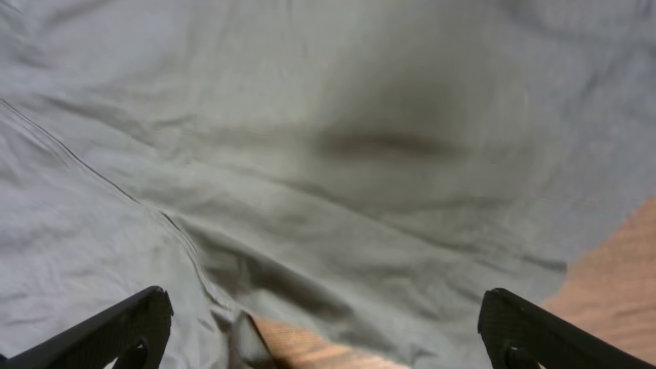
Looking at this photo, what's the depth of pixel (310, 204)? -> 24.3 cm
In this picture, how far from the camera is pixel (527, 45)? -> 18.4 cm
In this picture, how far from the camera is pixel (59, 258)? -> 31.3 cm
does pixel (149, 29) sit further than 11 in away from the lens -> no
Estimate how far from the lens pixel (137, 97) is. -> 23.9 cm
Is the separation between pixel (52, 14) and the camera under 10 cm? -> no
